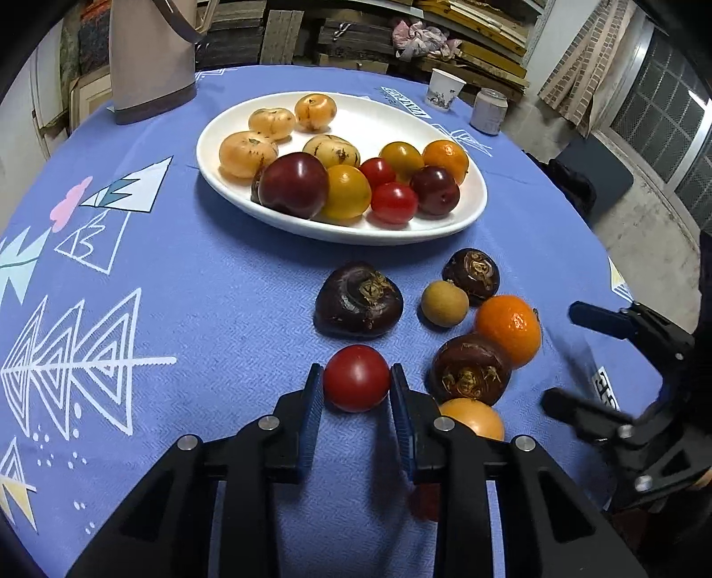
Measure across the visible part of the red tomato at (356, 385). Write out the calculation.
Physical size ≈ 2.9 cm
Edges: (356, 345), (356, 411)
Size in the image = 411 - 345 = 66 px
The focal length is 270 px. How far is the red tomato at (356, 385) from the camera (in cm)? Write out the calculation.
Distance from the camera = focal length · physical size / size in the image = 270 · 2.9 / 66 = 11.9 cm
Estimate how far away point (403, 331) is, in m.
0.16
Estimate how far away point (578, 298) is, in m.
0.22
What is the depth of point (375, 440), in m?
0.12
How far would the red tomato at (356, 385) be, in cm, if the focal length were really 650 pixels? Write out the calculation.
Distance from the camera = focal length · physical size / size in the image = 650 · 2.9 / 66 = 28.6 cm
